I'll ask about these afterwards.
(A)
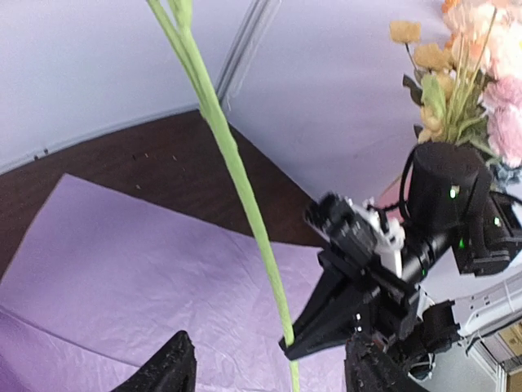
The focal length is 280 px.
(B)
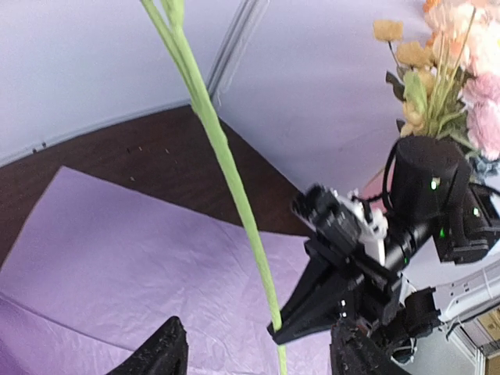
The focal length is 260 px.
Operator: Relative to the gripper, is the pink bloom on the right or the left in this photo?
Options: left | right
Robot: right
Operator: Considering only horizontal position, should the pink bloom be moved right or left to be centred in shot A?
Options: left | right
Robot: left
